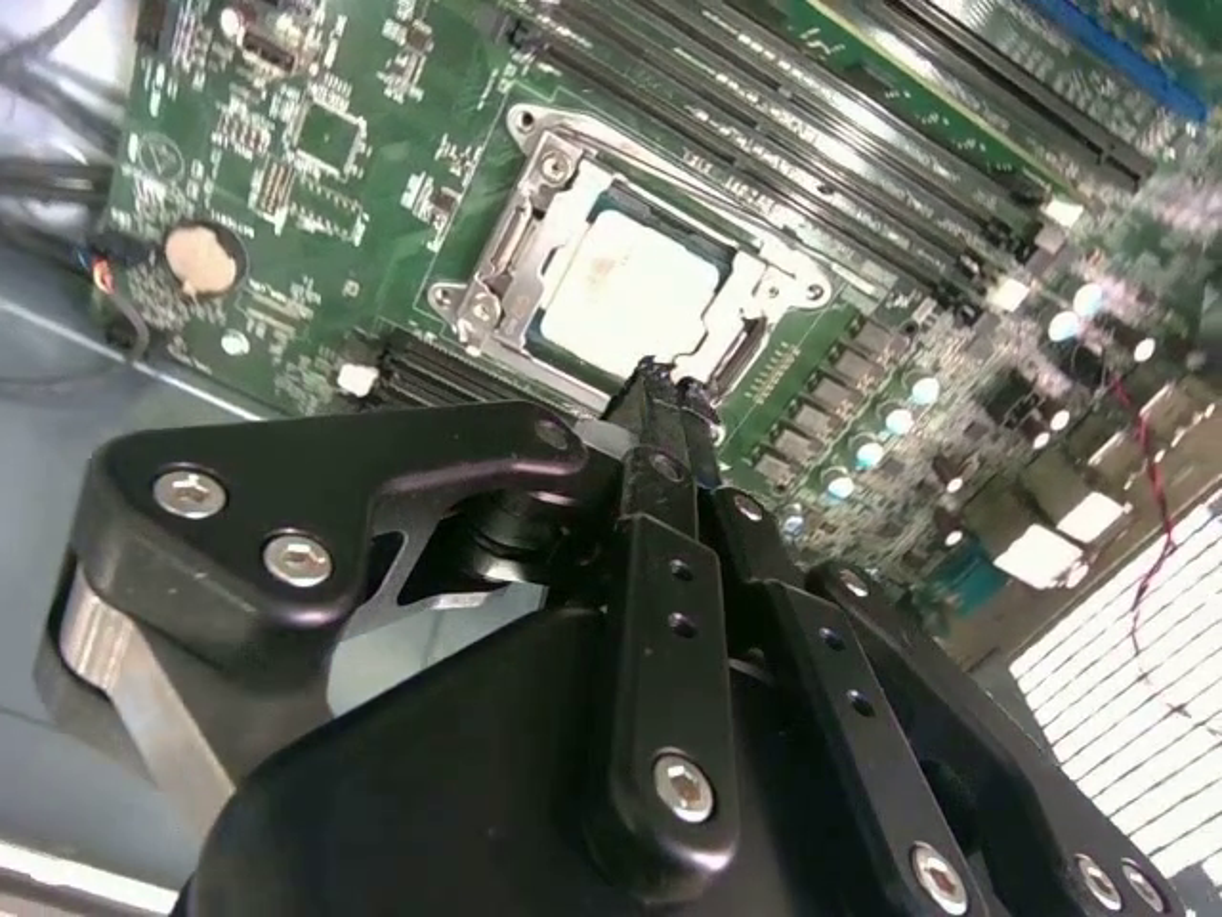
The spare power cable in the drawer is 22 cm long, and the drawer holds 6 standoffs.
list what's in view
A black gripper, a green motherboard, a CPU in its metal socket frame, long black slots, a round coin cell battery and some thin wires.
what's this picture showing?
A black gripper is reaching over a green computer motherboard, with its tips near the edge of the CPU socket.
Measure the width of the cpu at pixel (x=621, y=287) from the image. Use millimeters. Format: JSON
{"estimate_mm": 43}
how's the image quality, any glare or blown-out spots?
It's bright with overexposed patches, notably on the CPU's top, and fine detail on the board is a bit soft.
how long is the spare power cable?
The spare power cable is 22 cm long.
